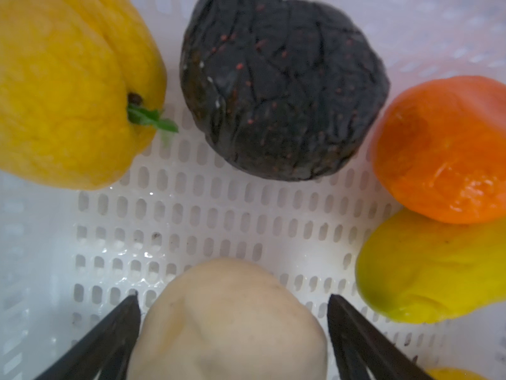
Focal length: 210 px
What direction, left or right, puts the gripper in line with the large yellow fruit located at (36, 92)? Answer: left
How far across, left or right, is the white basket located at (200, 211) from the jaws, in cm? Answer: left: 1.9
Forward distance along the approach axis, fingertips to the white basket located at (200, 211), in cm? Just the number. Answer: 3.9
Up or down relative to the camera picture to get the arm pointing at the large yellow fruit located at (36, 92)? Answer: up
